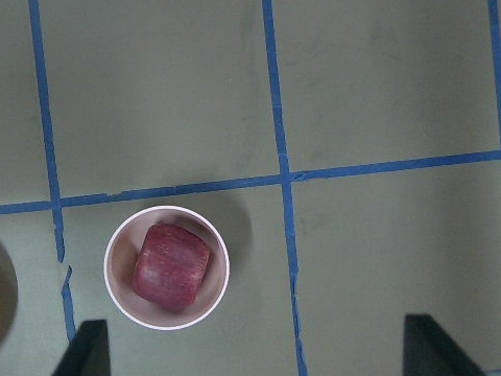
**Point to a bowl, then give the depth in mm. Not visible? Then just say skip.**
(x=119, y=294), 472mm

